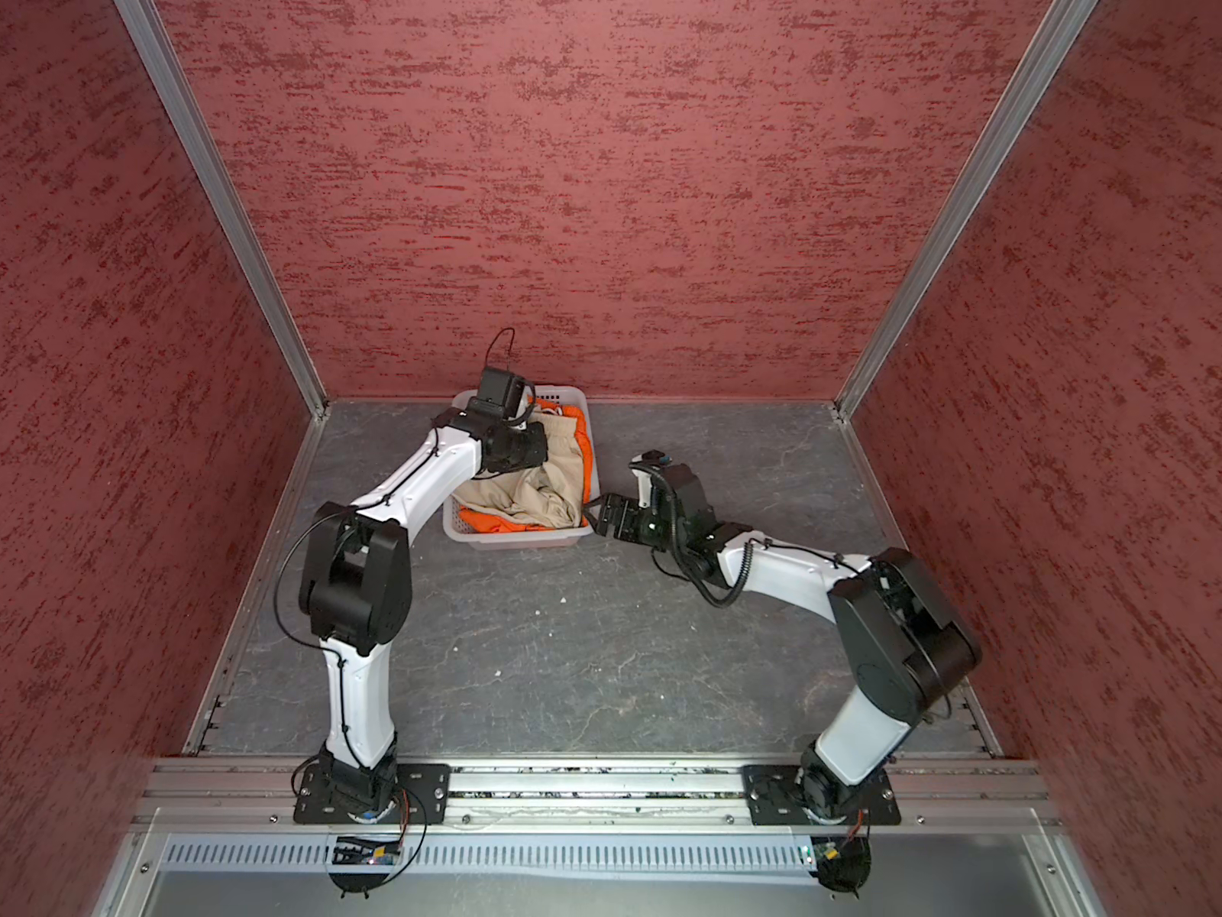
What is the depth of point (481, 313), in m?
1.090
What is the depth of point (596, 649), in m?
0.890
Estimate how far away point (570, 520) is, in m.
0.948
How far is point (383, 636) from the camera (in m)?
0.536
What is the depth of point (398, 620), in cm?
56.0
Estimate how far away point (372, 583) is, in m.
0.520
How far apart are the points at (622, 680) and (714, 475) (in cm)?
45.6
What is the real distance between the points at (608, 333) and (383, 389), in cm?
52.6
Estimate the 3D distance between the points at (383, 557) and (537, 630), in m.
0.453
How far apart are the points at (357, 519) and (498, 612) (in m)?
0.439
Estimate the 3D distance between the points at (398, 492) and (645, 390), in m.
0.801
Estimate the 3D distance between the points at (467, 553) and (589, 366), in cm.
47.9
